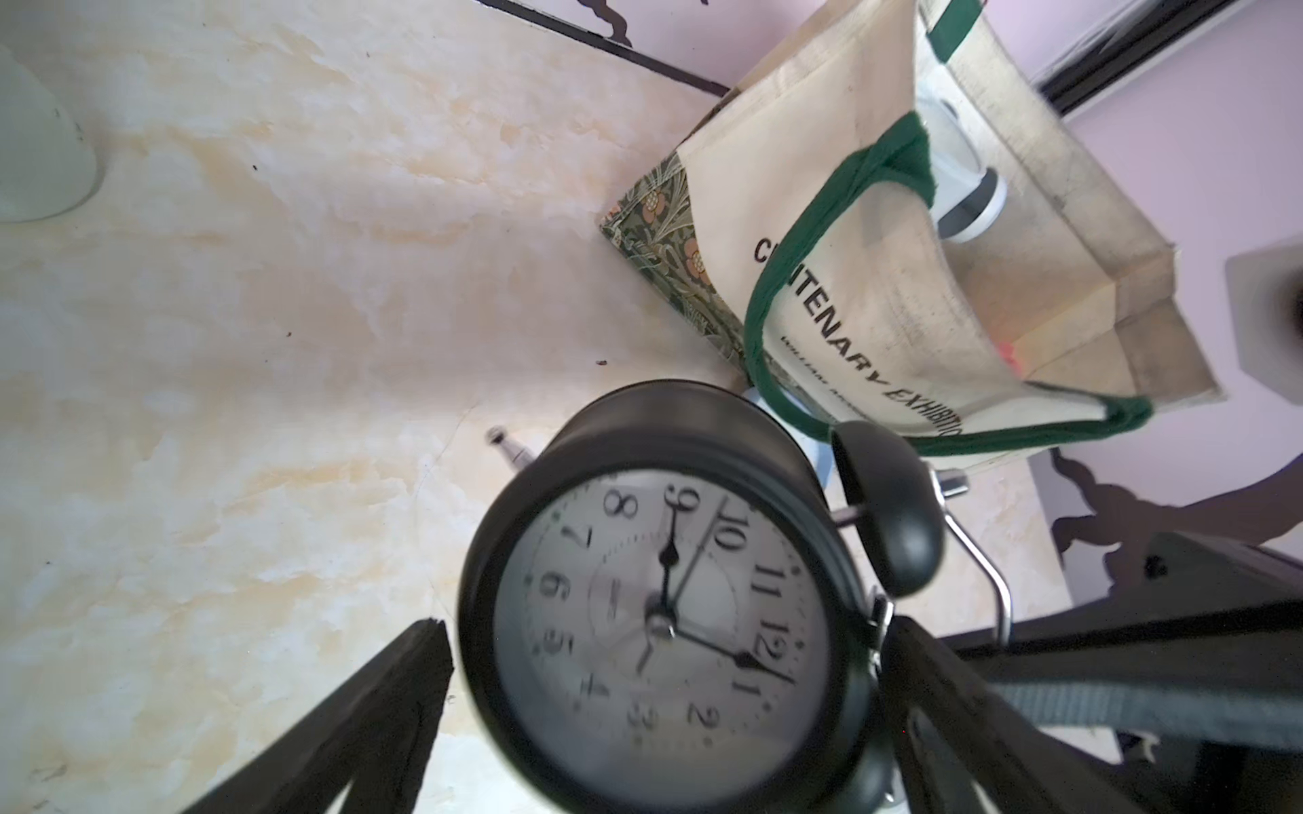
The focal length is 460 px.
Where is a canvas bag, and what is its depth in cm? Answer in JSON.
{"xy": [776, 224], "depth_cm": 25.0}
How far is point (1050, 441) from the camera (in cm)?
22.7
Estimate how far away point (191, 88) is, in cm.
25.7
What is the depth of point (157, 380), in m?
0.218
